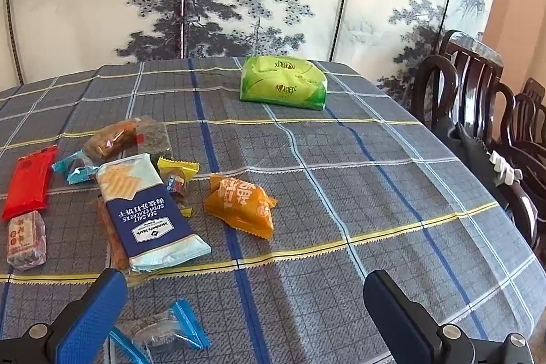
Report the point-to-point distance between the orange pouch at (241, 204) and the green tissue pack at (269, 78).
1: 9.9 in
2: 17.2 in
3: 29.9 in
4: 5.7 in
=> 1
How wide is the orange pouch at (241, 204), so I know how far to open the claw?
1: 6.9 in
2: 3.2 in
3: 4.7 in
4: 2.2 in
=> 4
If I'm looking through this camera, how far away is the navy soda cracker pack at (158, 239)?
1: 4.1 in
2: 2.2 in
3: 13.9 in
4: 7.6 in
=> 4
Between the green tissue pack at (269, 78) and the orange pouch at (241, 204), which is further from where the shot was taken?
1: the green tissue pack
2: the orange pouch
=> 1
